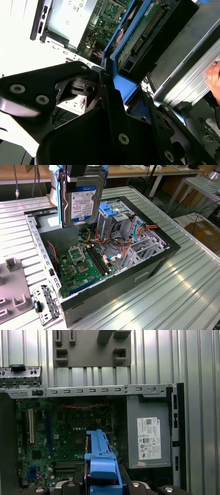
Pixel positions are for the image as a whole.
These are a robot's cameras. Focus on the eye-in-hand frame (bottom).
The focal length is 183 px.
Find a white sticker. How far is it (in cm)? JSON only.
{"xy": [149, 438], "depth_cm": 33.8}
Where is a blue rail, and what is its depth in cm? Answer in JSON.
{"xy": [101, 459], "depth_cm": 13.1}
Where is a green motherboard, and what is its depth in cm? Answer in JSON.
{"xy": [57, 436], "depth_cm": 47.0}
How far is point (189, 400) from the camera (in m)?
0.506
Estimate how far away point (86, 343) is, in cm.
48.4
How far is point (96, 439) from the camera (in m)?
0.208
